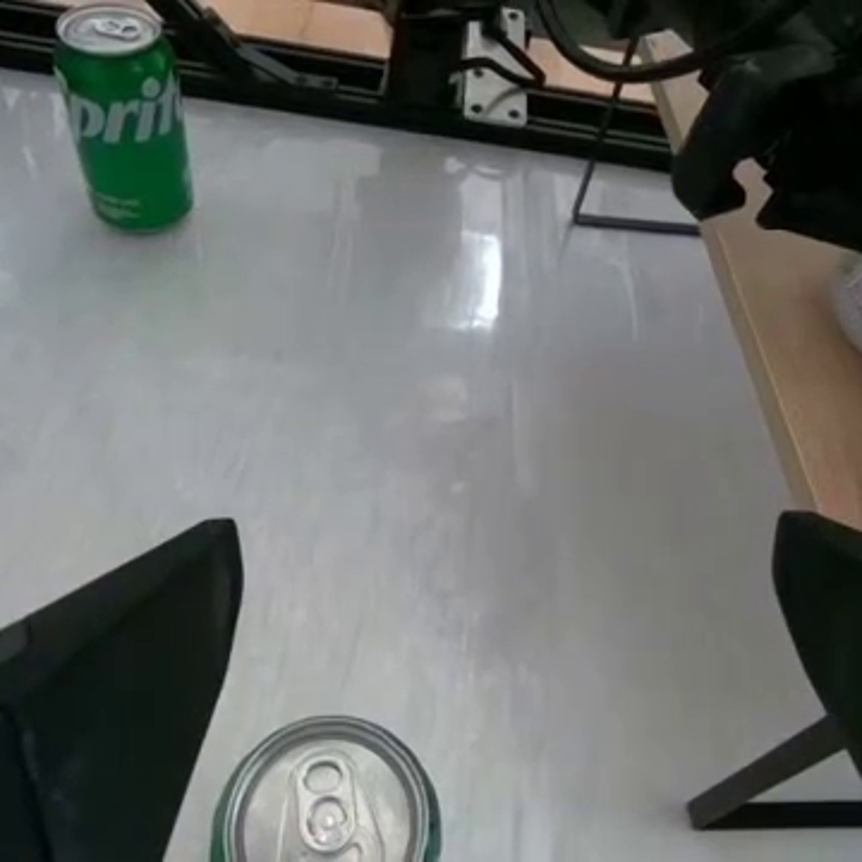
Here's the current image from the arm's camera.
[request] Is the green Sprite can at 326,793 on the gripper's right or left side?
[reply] left
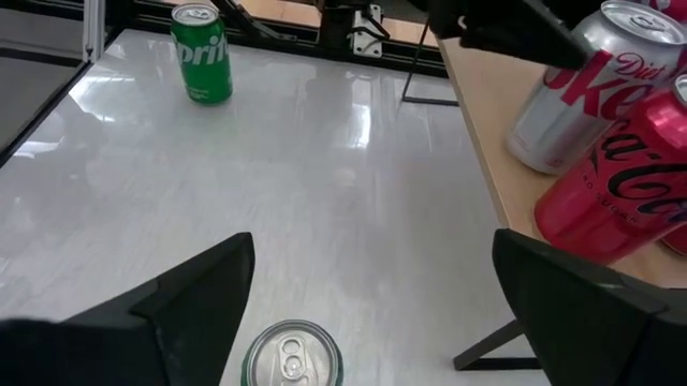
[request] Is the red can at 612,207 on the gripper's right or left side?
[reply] right
